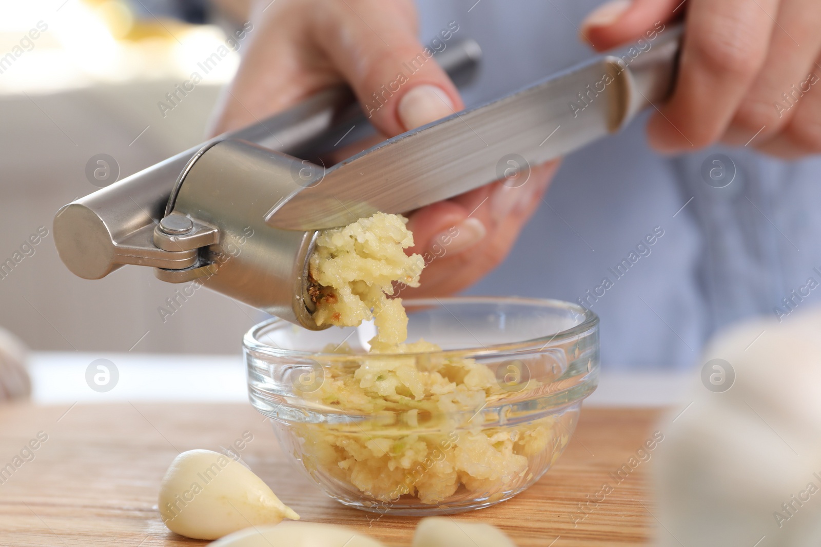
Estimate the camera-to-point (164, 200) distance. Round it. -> 29 centimeters.
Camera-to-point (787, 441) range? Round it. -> 23 centimeters.
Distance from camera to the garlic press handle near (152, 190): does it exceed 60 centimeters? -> No.
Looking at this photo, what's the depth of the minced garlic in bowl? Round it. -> 29 centimeters.
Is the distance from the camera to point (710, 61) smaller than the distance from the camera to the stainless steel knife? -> No.
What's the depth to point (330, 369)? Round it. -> 29 centimeters.
